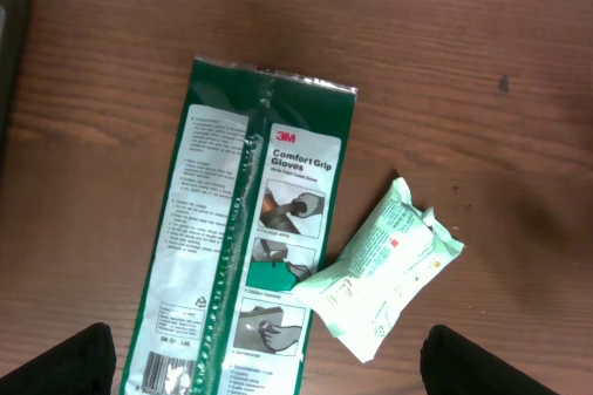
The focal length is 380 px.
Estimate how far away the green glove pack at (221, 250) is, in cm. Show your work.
Physical size ≈ 12.7 cm
Opposite edges: (156, 238), (317, 269)
Size in pixels = √((317 - 156)² + (269 - 238)²) = 164 px
Depth = focal length · physical size / size in pixels = 380 · 12.7 / 164 = 29.4 cm
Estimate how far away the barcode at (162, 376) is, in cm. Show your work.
Physical size ≈ 3.4 cm
Opposite edges: (144, 372), (190, 382)
Size in pixels = √((190 - 144)² + (382 - 372)²) = 47 px
Depth = focal length · physical size / size in pixels = 380 · 3.4 / 47 = 27.5 cm
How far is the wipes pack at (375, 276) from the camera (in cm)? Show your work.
Physical size ≈ 12.1 cm
Opposite edges: (328, 327), (432, 216)
Size in pixels = √((432 - 328)² + (327 - 216)²) = 152 px
Depth = focal length · physical size / size in pixels = 380 · 12.1 / 152 = 30.2 cm
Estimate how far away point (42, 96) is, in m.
0.300
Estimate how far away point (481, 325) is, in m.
0.322
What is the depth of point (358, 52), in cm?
32.9
